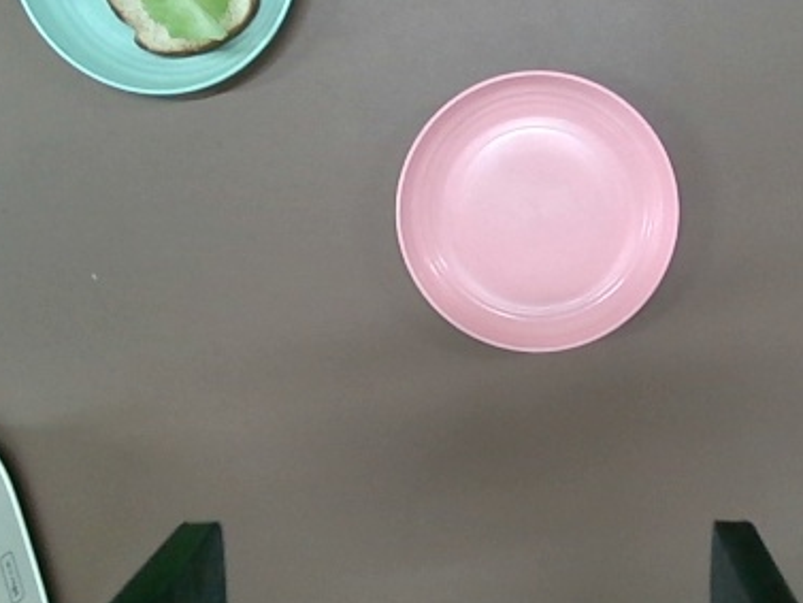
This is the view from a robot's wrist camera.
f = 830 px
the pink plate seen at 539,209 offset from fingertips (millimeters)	right 22, up 38, forward 434
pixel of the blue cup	not in this picture
